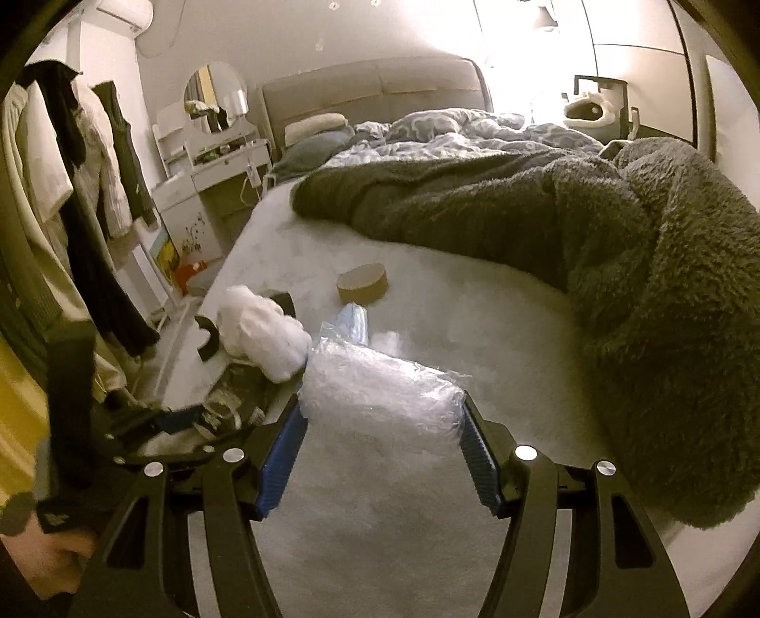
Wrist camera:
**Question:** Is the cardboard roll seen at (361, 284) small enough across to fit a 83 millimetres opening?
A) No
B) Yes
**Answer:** B) Yes

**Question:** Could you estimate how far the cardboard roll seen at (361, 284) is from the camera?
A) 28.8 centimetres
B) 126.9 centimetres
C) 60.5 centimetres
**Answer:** A) 28.8 centimetres

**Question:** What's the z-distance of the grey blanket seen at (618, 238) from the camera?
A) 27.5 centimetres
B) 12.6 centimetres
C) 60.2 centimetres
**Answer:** B) 12.6 centimetres

